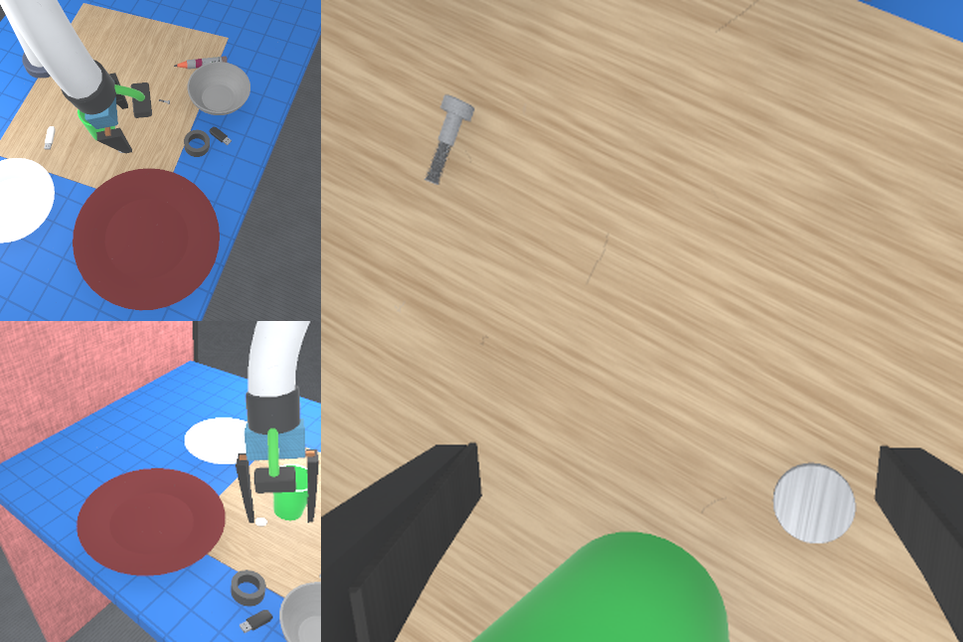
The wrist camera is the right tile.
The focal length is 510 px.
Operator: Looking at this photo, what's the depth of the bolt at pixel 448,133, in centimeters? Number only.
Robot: 13
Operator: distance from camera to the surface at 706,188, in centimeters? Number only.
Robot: 12
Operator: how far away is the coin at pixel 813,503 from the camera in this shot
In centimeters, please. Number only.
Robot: 12
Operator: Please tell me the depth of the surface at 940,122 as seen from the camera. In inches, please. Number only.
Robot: 4
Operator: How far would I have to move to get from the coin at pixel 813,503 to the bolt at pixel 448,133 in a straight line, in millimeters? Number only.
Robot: 130
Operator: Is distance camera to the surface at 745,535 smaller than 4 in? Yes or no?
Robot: no
